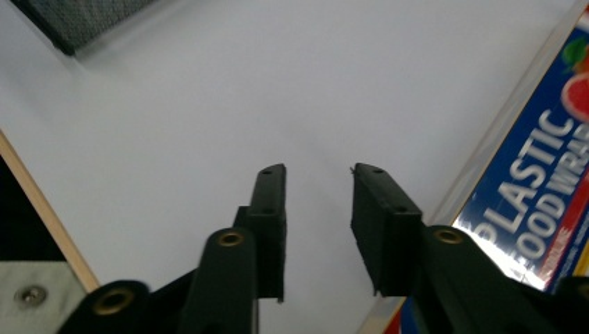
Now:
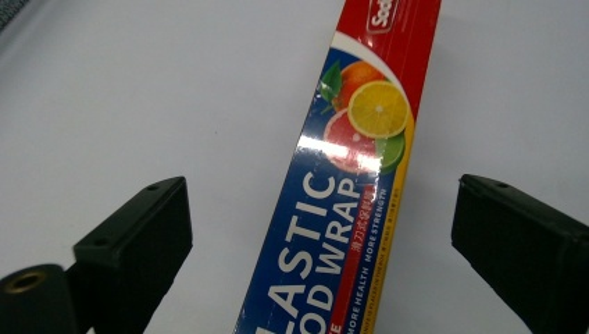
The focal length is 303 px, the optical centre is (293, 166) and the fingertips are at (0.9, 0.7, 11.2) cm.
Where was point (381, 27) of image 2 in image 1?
out of view
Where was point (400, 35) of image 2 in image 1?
out of view
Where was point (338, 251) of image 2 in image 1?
[572, 175]
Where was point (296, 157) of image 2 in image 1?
[536, 96]
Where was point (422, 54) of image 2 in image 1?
out of view
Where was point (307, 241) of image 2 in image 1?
[541, 161]
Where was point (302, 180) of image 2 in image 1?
[540, 113]
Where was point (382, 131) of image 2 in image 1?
out of view
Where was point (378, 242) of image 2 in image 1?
out of view
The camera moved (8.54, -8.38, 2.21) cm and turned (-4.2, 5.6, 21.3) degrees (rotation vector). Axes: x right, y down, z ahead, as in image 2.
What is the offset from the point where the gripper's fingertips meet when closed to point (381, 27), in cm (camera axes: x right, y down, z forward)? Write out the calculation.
In image 1: out of view, so can't triangulate
Depth ~ 16.0 cm
Right of the camera = (x - centre x) * depth / focal length = (381 - 293) * 16.0 / 303 = 4.6 cm
Down from the camera = (y - centre y) * depth / focal length = (27 - 166) * 16.0 / 303 = -7.3 cm
From the fingertips = (right, down, depth) - fingertips = (4.6, -7.3, 16.0) - (0.9, 0.7, 11.2) = (3.7, -8.0, 4.8) cm
Would the fingertips close on that exact spot? no
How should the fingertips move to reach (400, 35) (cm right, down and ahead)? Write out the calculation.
In image 1: out of view, so can't triangulate
Depth ~ 15.6 cm
Right of the camera = (x - centre x) * depth / focal length = (400 - 293) * 15.6 / 303 = 5.5 cm
Down from the camera = (y - centre y) * depth / focal length = (35 - 166) * 15.6 / 303 = -6.7 cm
From the fingertips = (right, down, depth) - fingertips = (5.5, -6.7, 15.6) - (0.9, 0.7, 11.2) = (4.6, -7.4, 4.4) cm
Would the fingertips close on that exact spot? no
